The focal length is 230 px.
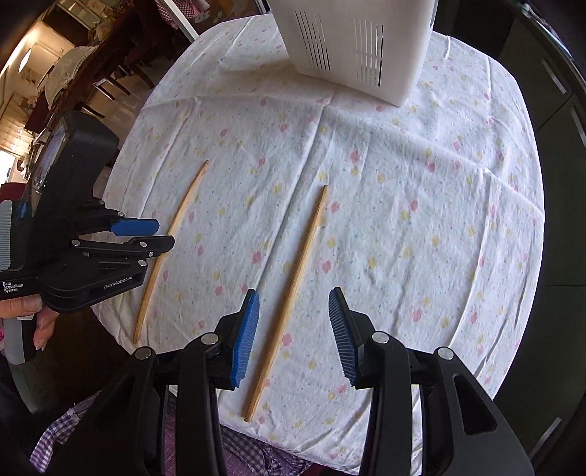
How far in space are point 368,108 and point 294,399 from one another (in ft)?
0.94

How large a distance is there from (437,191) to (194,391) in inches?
8.35

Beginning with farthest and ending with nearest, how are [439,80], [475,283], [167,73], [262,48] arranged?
[167,73] → [262,48] → [439,80] → [475,283]

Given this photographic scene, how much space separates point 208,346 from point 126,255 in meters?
0.12

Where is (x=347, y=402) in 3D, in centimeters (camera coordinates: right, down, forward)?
(5.0, 14.2, 15.9)

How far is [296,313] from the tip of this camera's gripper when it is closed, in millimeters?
56

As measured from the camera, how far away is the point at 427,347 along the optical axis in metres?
0.15

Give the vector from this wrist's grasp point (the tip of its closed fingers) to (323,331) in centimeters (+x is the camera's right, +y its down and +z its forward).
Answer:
(2.5, 3.7, 4.4)

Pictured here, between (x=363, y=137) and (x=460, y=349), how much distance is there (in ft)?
0.69

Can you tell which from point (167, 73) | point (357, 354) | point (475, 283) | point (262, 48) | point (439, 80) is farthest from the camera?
point (167, 73)

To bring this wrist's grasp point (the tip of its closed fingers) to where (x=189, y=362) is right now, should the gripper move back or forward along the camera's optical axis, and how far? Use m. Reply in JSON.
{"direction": "back", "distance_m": 0.068}

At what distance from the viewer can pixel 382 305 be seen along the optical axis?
0.543 feet

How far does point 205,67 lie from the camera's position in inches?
10.01

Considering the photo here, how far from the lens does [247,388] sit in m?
0.18

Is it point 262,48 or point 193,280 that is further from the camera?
point 262,48

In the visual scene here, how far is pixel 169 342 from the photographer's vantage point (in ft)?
0.68

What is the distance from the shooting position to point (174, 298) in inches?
8.27

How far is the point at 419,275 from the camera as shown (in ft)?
0.53

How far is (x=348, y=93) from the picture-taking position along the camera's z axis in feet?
0.64

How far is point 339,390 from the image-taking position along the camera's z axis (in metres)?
0.16

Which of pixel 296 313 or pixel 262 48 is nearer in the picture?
pixel 296 313

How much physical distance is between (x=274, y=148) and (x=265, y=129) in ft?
0.09

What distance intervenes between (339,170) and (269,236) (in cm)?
8.4

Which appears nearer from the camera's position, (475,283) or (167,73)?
(475,283)

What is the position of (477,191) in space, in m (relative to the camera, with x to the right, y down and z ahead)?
(0.173, -0.047, 0.152)

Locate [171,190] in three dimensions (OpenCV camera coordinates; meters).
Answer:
(-0.136, -0.059, 0.228)

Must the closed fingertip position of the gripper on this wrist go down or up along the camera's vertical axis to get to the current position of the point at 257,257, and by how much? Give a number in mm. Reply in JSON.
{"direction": "up", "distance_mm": 23}
